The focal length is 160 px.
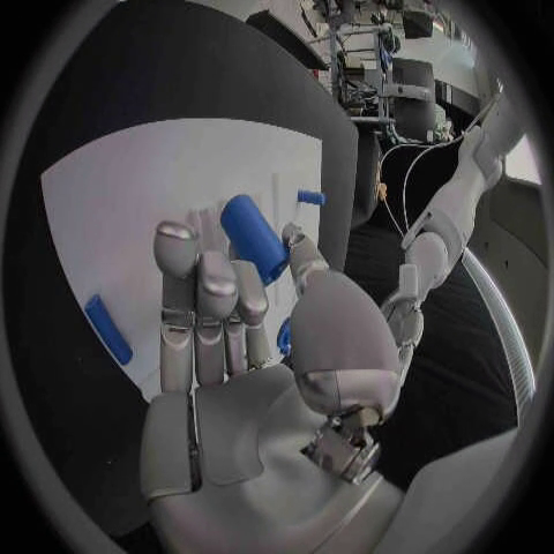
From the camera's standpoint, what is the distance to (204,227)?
13.1cm

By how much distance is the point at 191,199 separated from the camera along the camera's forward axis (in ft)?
0.39

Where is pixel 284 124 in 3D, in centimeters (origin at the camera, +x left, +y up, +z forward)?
(-1.6, 17.1, 17.8)

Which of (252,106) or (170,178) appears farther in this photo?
(252,106)

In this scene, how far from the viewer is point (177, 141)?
0.09 metres

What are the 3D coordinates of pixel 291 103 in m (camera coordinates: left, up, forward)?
(-0.028, 0.206, 0.175)

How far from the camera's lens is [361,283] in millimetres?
1259

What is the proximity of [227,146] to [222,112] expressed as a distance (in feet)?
0.10

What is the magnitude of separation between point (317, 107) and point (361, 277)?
4.381 feet

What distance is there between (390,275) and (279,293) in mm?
1575

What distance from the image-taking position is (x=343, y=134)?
0.35 meters

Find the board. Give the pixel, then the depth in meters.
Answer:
[139,195], 0.084 meters

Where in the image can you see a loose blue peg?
(107, 330)

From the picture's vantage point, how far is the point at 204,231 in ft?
0.44

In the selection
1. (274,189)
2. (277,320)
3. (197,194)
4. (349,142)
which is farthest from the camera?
(349,142)

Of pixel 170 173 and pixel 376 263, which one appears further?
pixel 376 263

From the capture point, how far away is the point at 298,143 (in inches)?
8.22

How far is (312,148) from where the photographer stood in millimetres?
241

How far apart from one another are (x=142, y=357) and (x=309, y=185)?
0.31m
